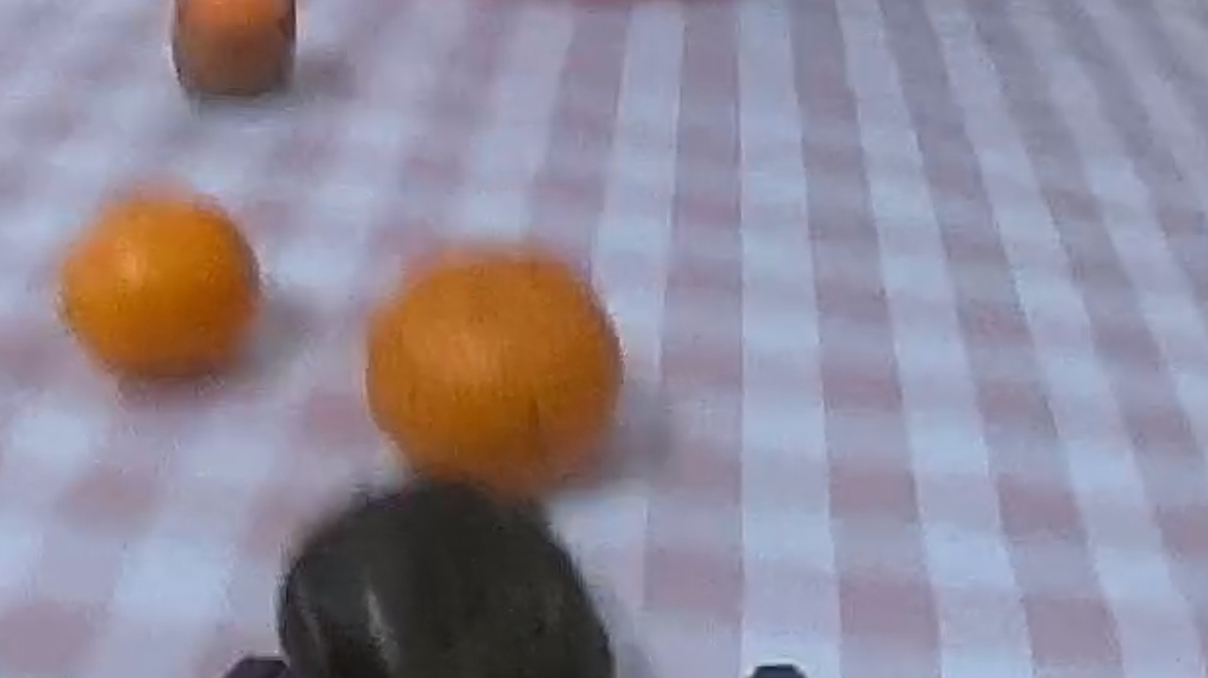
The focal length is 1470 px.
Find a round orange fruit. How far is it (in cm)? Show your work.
Position in the image: (497, 359)
Edge pixels: (367, 372), (622, 372)
Span in pixels = 622 − 367 = 255 px
Real span ≈ 3.8 cm
Distance = focal length × real span ÷ span in pixels = 1470 × 3.8 ÷ 255 = 21.9 cm
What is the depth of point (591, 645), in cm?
17.7
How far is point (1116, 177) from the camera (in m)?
0.347
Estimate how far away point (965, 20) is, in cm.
42.7
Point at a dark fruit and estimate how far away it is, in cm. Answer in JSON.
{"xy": [442, 626], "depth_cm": 17.1}
